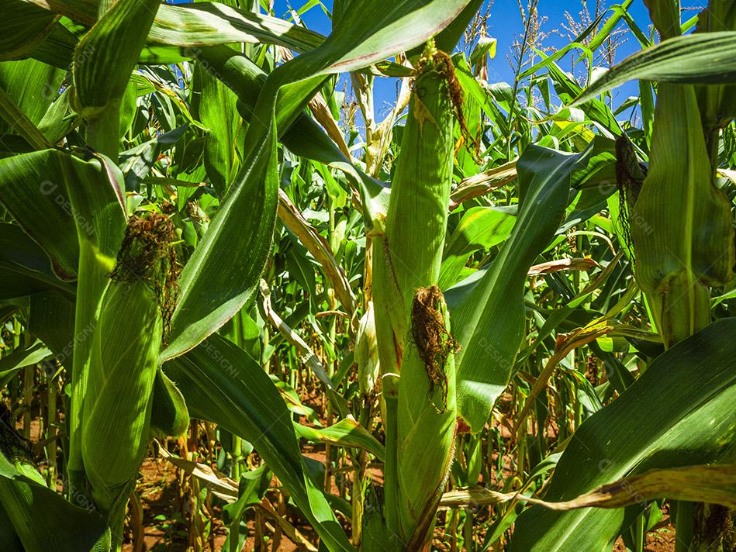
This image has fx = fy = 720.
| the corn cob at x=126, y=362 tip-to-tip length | 22.2 centimeters. |
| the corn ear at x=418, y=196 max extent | 25.1 centimeters. |
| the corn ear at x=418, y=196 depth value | 59.3 centimeters. |
